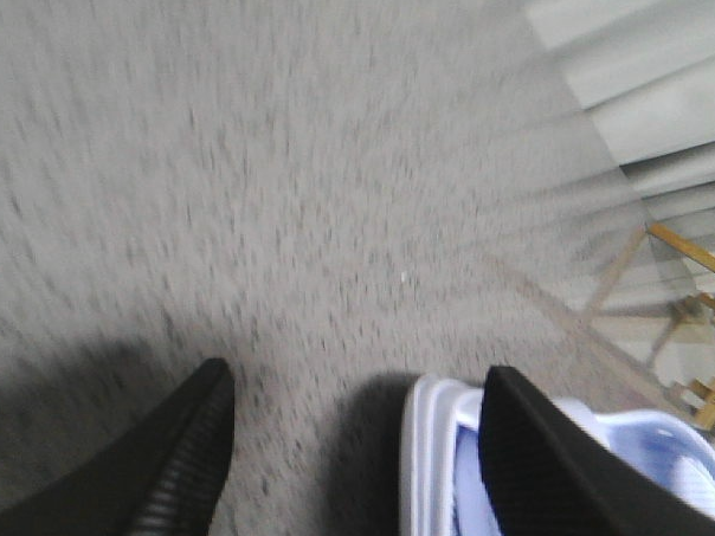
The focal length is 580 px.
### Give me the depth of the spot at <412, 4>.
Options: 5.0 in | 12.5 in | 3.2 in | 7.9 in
12.5 in

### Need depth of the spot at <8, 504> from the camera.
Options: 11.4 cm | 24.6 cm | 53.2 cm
11.4 cm

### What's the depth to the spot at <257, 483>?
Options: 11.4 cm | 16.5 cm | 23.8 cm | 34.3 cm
16.5 cm

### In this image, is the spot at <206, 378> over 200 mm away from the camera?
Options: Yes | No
No

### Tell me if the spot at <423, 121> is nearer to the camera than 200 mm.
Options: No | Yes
No

